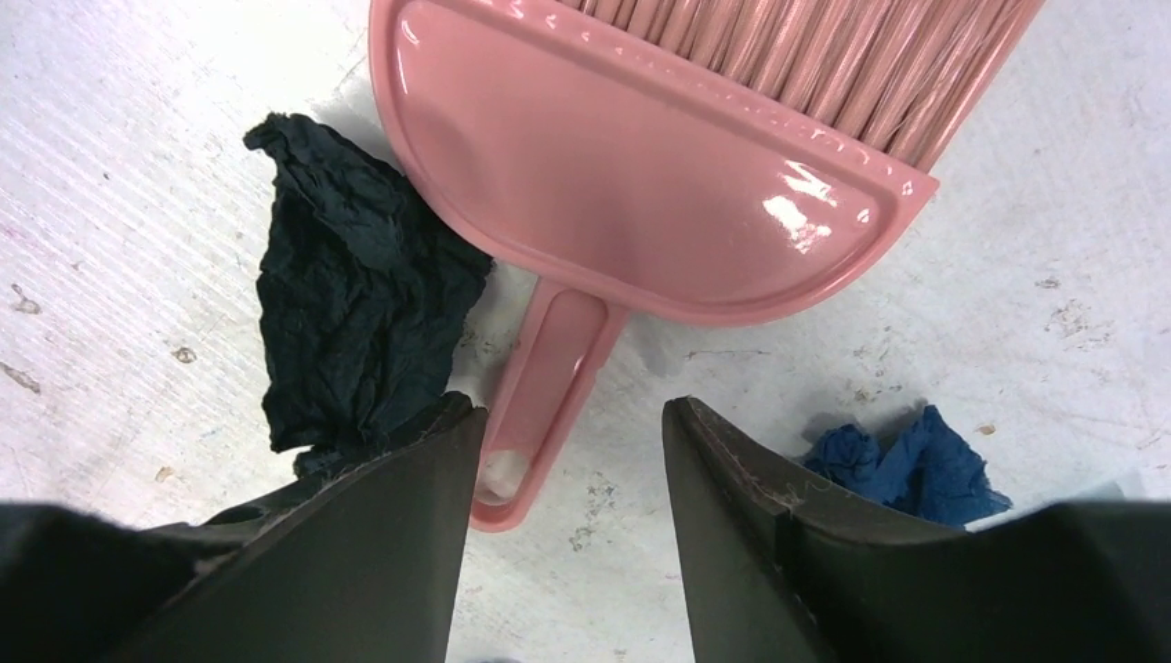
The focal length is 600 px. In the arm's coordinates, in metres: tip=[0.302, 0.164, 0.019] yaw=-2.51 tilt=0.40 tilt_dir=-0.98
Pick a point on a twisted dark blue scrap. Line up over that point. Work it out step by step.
Twisted dark blue scrap: pixel (924, 477)
Spot straight below the gripper: (569, 389)
Error right in the picture ~ 0.093 m
Error up in the picture ~ -0.020 m
Picture right, in the arm's axes = (cos(yaw), sin(yaw)) = (cos(-2.51), sin(-2.51)) = (-0.807, -0.590)
Picture up, in the arm's axes = (-sin(yaw), cos(yaw)) = (0.590, -0.807)
Move = error right * picture right + error up * picture up = 0.093 * (-0.807, -0.590) + (-0.020) * (0.590, -0.807) = (-0.087, -0.039) m
New position = tip + move = (0.302, 0.164) + (-0.087, -0.039) = (0.215, 0.125) m
Distance to move = sqrt((-0.087)**2 + (-0.039)**2) = 0.095 m
Already lined up (within 0.02 m)? 0.095 >= 0.02, so no
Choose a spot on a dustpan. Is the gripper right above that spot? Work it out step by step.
Dustpan: pixel (689, 207)
Spot straight below the gripper: (569, 389)
Error right in the picture ~ 0.026 m
Error up in the picture ~ 0.049 m
Picture right, in the arm's axes = (cos(yaw), sin(yaw)) = (cos(-2.51), sin(-2.51)) = (-0.807, -0.590)
Picture up, in the arm's axes = (-sin(yaw), cos(yaw)) = (0.590, -0.807)
Move = error right * picture right + error up * picture up = 0.026 * (-0.807, -0.590) + 0.049 * (0.590, -0.807) = (0.008, -0.055) m
New position = tip + move = (0.302, 0.164) + (0.008, -0.055) = (0.310, 0.109) m
Distance to move = sqrt(0.008**2 + (-0.055)**2) = 0.056 m
Lined up (within 0.02 m)? 0.056 >= 0.02, so no
